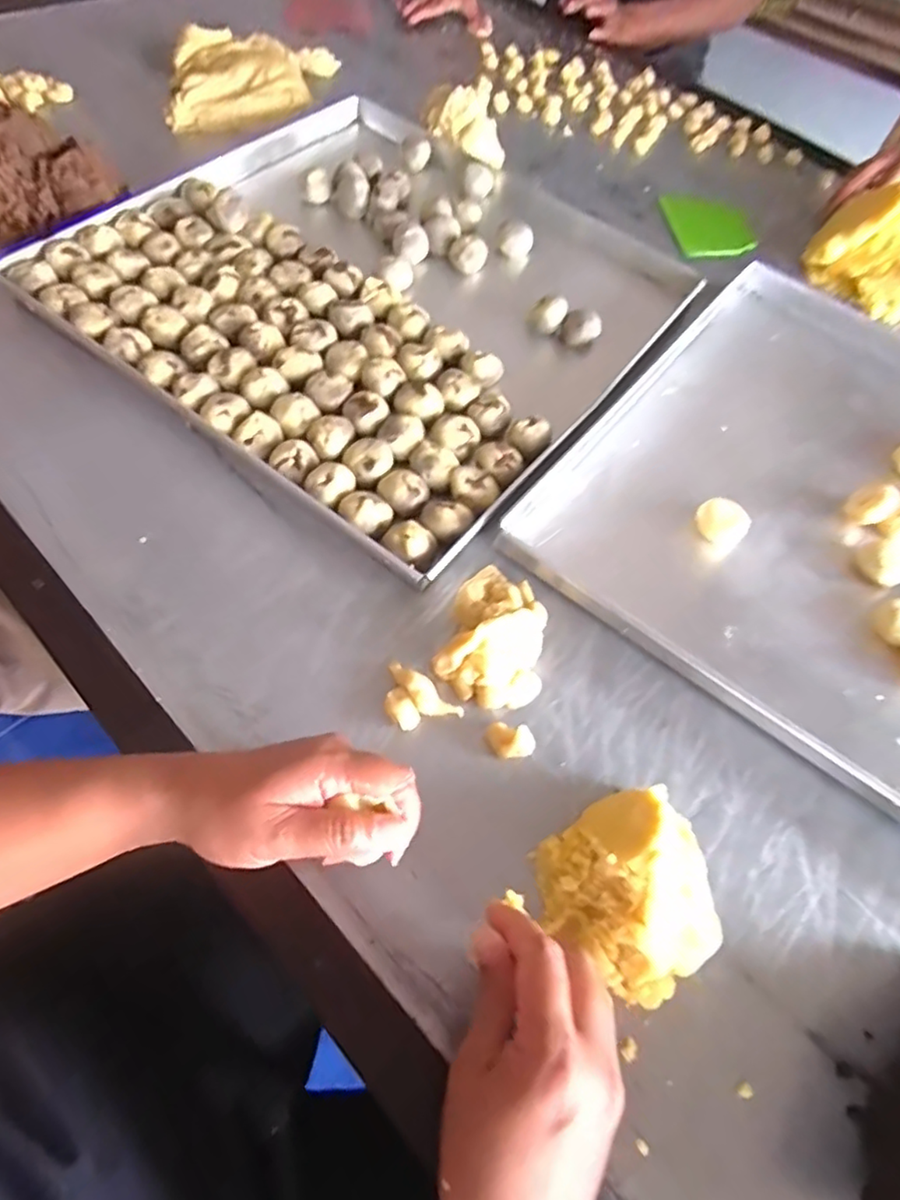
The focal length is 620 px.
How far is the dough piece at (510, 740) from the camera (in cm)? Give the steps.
Edges: (485, 740), (535, 740)
Actual size ≈ 3.4 cm
Apparent size = 535 − 485 = 50 px
Depth = focal length × actual size / apparent size = 620 × 3.4 / 50 = 42.2 cm
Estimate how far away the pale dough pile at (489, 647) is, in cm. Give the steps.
Edges: (491, 565), (491, 711)
Actual size ≈ 10.6 cm
Apparent size = 711 − 565 = 146 px
Depth = focal length × actual size / apparent size = 620 × 10.6 / 146 = 45.0 cm
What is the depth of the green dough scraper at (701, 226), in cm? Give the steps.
Edges: (666, 226), (751, 227)
Actual size ≈ 10.8 cm
Apparent size = √((751 − 666)² + (227 − 226)²) = 85 px
Depth = focal length × actual size / apparent size = 620 × 10.8 / 85 = 78.8 cm
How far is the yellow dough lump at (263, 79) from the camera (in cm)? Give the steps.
Edges: (172, 66), (340, 66)
Actual size ≈ 22.2 cm
Apparent size = 340 − 172 = 168 px
Depth = focal length × actual size / apparent size = 620 × 22.2 / 168 = 81.9 cm
